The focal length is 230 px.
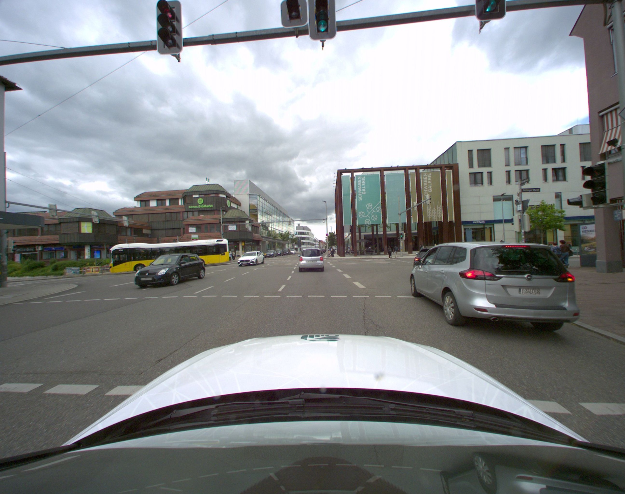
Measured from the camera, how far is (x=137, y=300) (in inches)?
291

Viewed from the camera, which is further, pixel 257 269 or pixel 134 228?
pixel 134 228

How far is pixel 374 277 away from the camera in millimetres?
11553

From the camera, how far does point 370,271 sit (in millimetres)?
14452

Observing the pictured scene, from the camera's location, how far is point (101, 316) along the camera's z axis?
5.56 meters

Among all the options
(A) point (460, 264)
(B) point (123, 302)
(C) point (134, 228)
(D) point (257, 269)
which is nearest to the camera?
(A) point (460, 264)

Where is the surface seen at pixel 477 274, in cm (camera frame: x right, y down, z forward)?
(272, 49, 397)

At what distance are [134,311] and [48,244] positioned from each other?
5021 centimetres

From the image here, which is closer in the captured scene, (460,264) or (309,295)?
(460,264)

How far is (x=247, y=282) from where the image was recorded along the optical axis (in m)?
10.5

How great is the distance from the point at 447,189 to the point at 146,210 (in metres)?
58.1

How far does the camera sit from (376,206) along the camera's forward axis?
113 ft

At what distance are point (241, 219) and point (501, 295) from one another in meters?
43.4

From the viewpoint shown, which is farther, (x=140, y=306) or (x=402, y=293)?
(x=402, y=293)

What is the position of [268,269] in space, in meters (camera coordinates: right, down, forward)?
(-3.49, 1.71, 16.75)

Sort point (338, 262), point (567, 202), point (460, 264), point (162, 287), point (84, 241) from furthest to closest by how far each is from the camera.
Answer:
1. point (84, 241)
2. point (338, 262)
3. point (162, 287)
4. point (567, 202)
5. point (460, 264)

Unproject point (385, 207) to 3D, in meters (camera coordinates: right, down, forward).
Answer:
(11.19, -6.14, 38.10)

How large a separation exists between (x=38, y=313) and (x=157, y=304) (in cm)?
301

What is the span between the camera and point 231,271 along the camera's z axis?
54.7ft

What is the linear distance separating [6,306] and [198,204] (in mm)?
45768

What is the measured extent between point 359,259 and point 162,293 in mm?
22564

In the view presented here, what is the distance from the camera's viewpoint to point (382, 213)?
38.0 meters

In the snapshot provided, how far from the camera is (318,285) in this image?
371 inches
